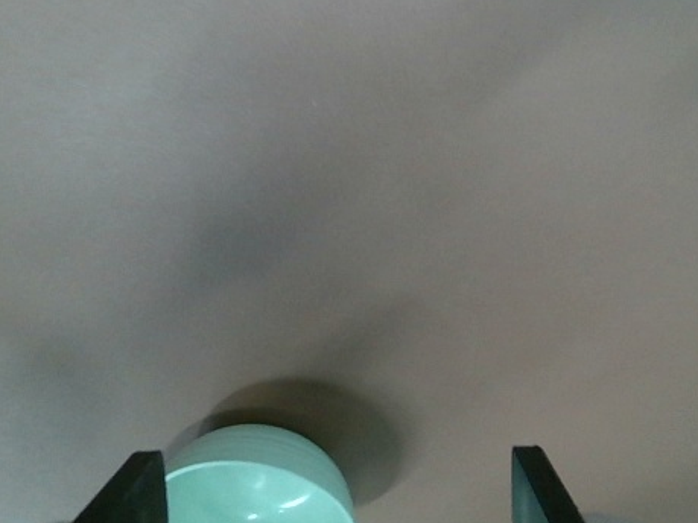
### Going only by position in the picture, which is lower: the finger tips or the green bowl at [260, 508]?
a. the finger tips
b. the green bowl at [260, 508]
b.

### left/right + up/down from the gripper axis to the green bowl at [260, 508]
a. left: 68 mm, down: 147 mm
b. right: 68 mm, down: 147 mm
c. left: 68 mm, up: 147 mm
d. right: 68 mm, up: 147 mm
a.

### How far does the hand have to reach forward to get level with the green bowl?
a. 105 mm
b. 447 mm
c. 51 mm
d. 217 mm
d.

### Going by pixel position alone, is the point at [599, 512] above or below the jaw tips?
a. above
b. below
b.

